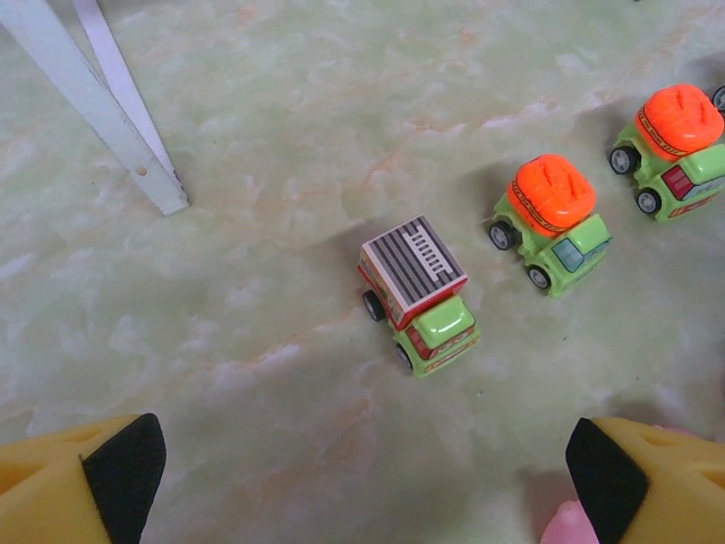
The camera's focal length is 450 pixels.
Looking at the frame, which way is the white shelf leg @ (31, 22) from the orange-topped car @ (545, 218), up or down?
up
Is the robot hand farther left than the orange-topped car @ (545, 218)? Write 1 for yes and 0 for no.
1
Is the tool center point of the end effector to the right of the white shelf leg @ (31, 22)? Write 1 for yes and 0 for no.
1
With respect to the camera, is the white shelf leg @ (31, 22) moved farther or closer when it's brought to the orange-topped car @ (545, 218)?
farther
